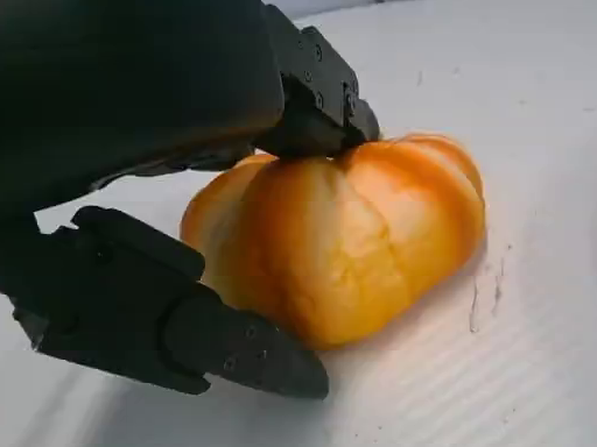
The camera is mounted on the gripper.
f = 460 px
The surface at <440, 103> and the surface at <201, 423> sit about 0.208 meters from each other.
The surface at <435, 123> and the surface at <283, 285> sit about 0.154 meters from each other.
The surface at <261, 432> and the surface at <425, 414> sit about 0.049 meters from each other.
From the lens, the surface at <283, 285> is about 0.131 meters away.
